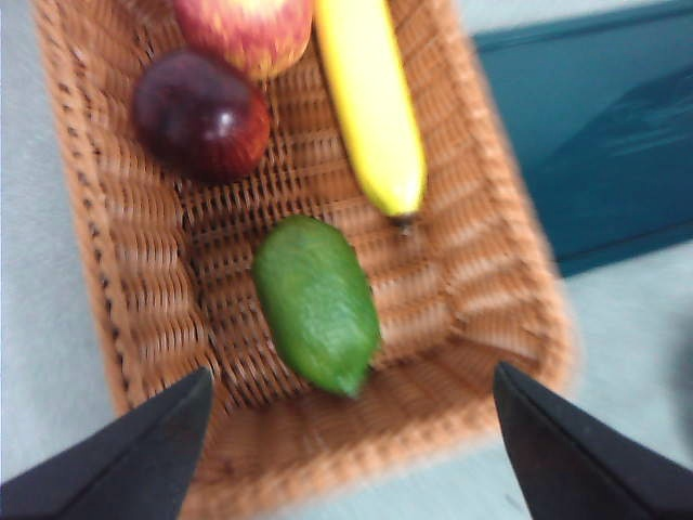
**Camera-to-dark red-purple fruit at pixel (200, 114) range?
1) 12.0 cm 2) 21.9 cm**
2) 21.9 cm

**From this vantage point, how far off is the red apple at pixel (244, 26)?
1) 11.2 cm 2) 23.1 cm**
2) 23.1 cm

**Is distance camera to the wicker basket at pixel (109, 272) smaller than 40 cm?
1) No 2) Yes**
2) Yes

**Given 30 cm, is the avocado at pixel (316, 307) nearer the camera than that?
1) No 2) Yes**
2) Yes

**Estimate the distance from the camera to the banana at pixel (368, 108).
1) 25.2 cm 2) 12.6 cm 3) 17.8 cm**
1) 25.2 cm

